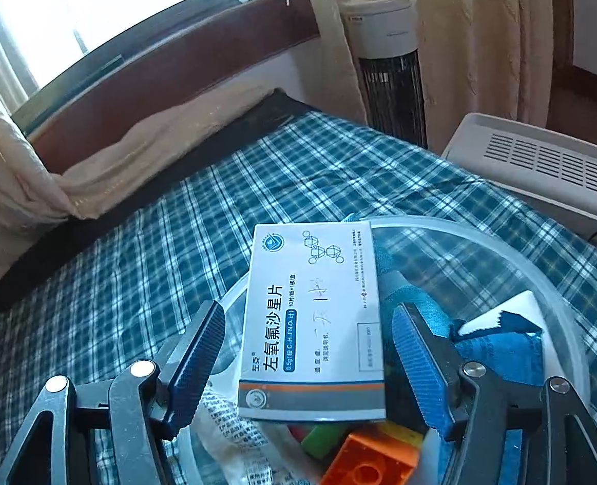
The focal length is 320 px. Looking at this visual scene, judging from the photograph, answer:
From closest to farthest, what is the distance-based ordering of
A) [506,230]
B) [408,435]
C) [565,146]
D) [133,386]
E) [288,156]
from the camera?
[133,386] < [408,435] < [506,230] < [288,156] < [565,146]

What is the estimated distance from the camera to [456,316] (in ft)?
0.583

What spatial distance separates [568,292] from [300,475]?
0.637ft

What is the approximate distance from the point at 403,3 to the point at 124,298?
1.848 feet

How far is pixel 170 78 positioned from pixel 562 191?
639mm

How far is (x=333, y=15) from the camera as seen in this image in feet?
1.316

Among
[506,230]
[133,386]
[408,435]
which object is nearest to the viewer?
[133,386]

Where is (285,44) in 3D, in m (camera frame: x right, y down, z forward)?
(-0.026, -0.365, 0.504)

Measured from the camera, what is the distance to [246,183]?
1.126ft

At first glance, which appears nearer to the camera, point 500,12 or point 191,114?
point 191,114

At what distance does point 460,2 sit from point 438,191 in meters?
0.634

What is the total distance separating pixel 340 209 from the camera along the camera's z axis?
267mm

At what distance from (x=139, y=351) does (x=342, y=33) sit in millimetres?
506

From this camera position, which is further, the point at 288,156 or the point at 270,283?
the point at 288,156

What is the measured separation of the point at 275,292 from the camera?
149mm

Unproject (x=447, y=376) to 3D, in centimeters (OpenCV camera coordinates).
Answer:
(3.9, 3.6, 7.1)

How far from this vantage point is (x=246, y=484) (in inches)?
4.19

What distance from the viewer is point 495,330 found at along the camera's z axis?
117mm

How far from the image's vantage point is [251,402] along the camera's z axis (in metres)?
0.122

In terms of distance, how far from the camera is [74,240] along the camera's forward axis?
0.400m

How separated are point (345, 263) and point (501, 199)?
6.12 inches

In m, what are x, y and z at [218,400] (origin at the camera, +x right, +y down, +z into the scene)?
(-0.037, 0.074, 0.131)

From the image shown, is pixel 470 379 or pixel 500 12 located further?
pixel 500 12
